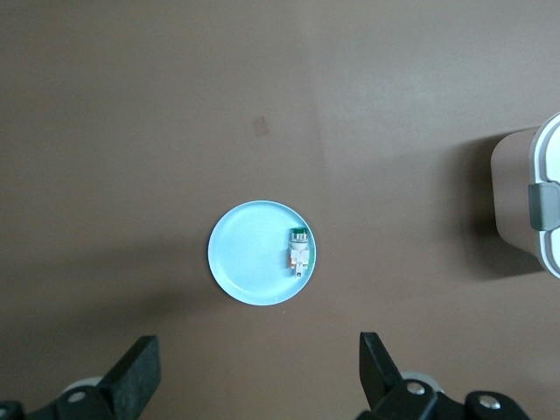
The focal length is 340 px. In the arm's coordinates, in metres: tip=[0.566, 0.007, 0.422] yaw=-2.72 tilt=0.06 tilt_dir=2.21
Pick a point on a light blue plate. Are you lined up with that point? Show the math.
Light blue plate: pixel (249, 240)
Going straight down, the gripper lands at: (274, 215)
Gap right in the image: about -0.043 m
Gap up in the image: about -0.042 m
Image right, in the arm's axes = (cos(yaw), sin(yaw)) = (cos(-2.72), sin(-2.72)) = (-0.912, -0.409)
Image up, in the arm's axes = (-sin(yaw), cos(yaw)) = (0.409, -0.912)
Move = gap right * image right + gap up * image up = -0.043 * (-0.912, -0.409) + (-0.042) * (0.409, -0.912) = (0.022, 0.056) m
Target = tip + move = (0.566, 0.007) + (0.022, 0.056) = (0.588, 0.063) m
Length of the move = sqrt(0.022^2 + 0.056^2) = 0.060 m
Lined up (within 0.02 m)? 0.060 >= 0.02, so no
